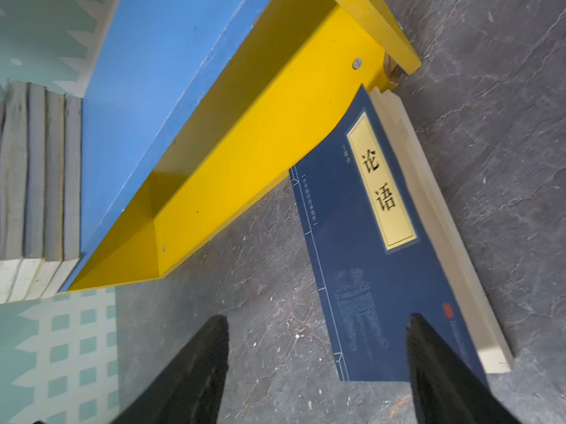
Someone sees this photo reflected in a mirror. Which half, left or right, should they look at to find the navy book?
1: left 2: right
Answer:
1
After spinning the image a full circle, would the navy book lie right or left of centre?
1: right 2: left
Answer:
1
